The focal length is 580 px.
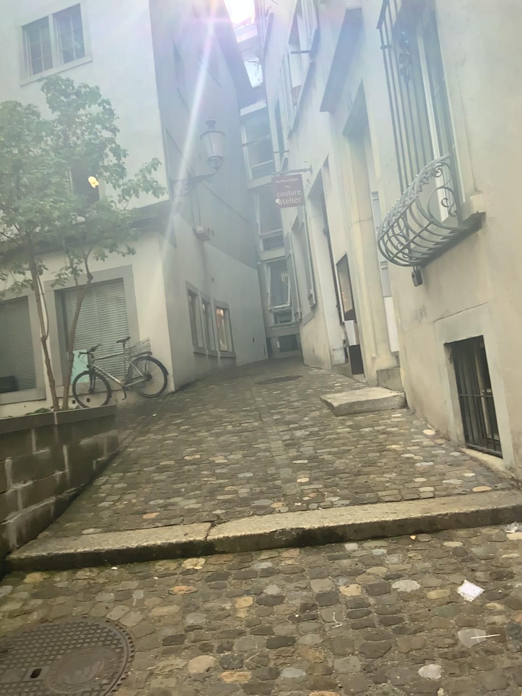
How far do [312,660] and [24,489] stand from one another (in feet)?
6.33

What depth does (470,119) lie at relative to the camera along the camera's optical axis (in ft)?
10.3

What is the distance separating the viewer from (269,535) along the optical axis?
303cm

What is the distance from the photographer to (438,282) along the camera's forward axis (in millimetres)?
4141

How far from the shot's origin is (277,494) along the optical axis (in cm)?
351

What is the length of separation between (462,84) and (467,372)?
1.84 metres

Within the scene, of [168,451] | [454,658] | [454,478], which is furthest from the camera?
[168,451]

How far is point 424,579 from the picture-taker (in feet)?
8.20

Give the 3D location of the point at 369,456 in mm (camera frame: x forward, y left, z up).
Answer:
(4027, -761, -805)

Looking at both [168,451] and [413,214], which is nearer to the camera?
[413,214]

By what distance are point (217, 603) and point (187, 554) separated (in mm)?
457

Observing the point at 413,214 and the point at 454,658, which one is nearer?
the point at 454,658

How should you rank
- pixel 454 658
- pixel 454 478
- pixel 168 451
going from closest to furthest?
pixel 454 658 → pixel 454 478 → pixel 168 451

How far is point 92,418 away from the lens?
4.38m

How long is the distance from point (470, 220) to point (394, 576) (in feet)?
6.47

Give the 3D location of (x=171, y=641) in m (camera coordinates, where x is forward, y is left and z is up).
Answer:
(2.29, 0.35, -1.18)

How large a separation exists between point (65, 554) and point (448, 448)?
2570mm

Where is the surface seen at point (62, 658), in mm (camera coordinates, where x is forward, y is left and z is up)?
(2271, 769, -1239)

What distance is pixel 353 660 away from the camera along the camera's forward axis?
206cm

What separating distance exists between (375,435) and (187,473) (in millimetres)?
1488

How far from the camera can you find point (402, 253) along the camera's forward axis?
4113mm

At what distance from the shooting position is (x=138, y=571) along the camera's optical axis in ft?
9.27
